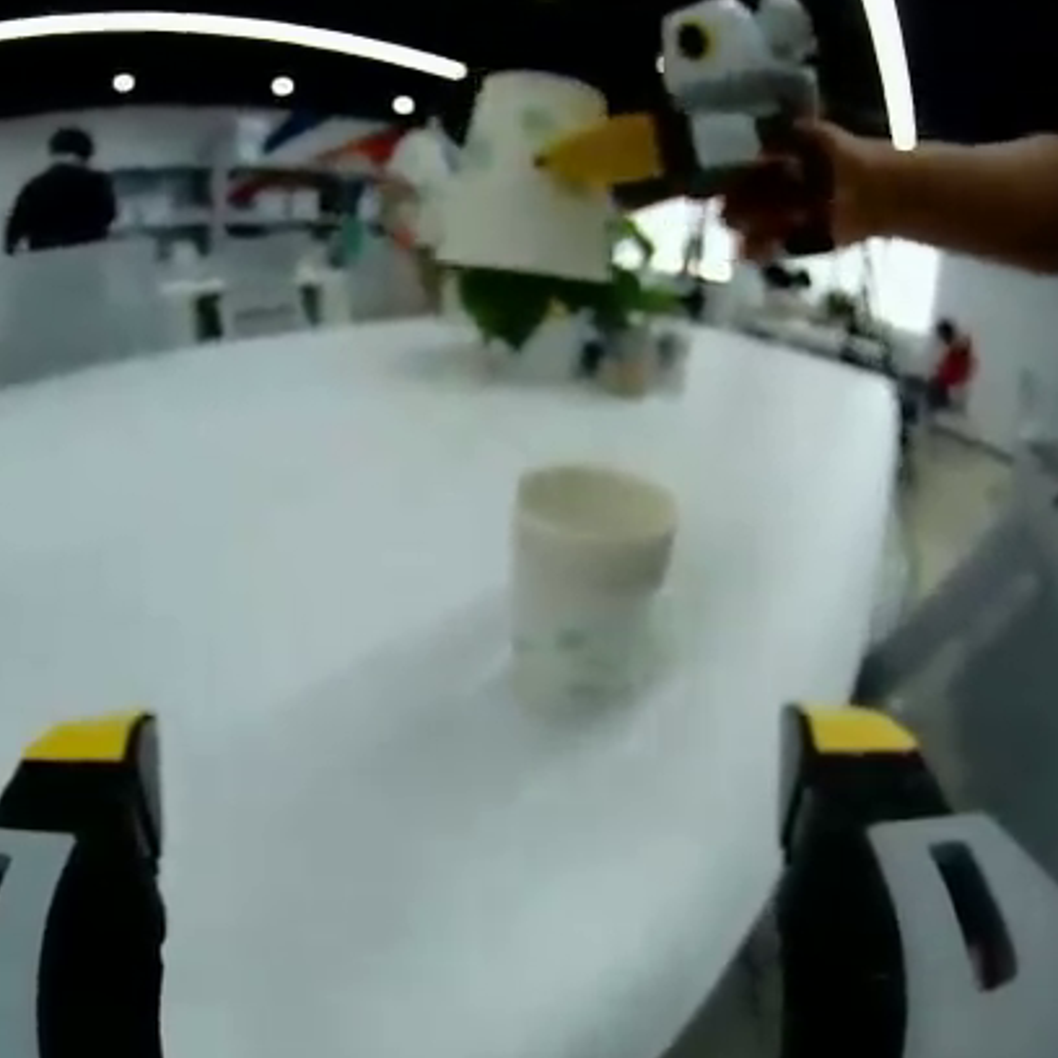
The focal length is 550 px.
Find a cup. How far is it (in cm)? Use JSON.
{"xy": [558, 610], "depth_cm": 22.7}
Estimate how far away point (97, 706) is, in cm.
22.7
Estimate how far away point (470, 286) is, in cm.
83.6
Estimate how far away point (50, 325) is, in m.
0.854
